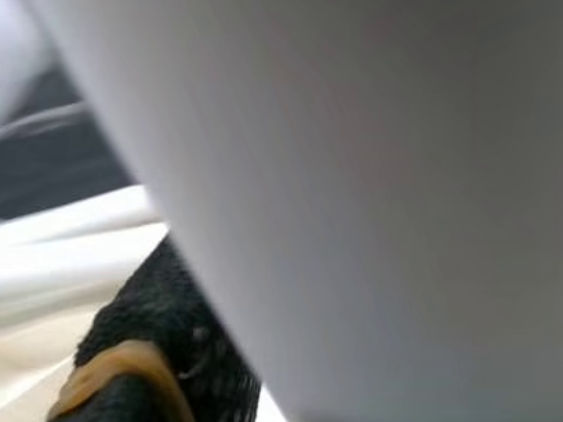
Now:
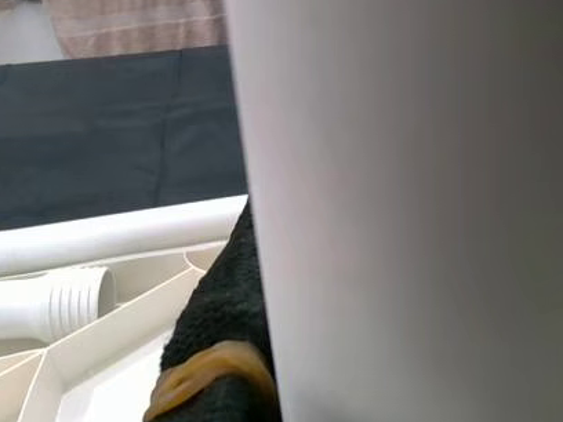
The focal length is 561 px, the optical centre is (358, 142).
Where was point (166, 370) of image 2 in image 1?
on the gripper
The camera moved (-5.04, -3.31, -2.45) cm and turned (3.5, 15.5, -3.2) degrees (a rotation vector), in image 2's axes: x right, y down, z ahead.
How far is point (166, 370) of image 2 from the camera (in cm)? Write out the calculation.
In image 1: it moves with the camera, so can't triangulate
Estimated depth: about 7.1 cm
